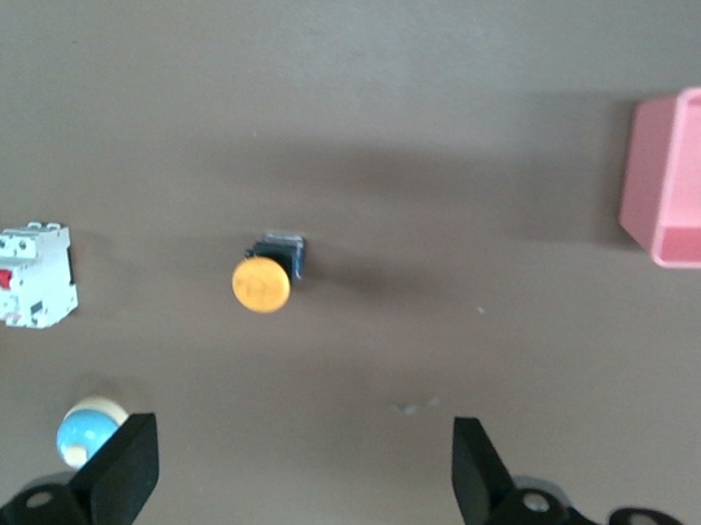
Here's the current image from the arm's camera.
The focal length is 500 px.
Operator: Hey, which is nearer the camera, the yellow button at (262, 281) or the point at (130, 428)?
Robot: the point at (130, 428)
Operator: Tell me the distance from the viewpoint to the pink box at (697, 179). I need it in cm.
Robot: 36.7 centimetres
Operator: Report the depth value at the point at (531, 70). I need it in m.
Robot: 0.355 metres
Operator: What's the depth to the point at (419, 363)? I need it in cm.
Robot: 43.5 centimetres
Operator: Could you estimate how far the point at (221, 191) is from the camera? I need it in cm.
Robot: 40.1 centimetres
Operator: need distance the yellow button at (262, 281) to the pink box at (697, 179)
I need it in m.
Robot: 0.324 metres
